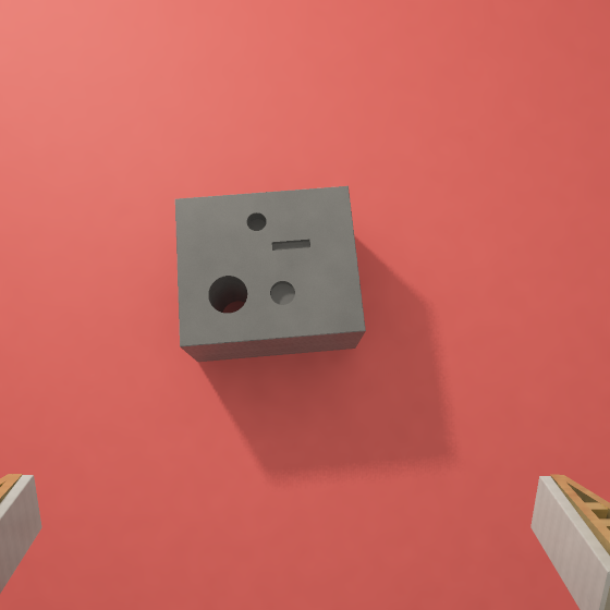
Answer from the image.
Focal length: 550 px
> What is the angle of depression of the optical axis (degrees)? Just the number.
76
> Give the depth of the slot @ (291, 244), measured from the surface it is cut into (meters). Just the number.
0.003
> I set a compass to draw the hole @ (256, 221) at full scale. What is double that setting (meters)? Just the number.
0.013
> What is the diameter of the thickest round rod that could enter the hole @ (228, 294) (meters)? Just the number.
0.026
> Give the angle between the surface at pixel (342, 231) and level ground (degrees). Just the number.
0
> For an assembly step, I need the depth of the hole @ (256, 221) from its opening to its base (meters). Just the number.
0.011
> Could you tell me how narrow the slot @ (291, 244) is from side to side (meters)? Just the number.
0.006
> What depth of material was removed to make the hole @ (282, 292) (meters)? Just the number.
0.006
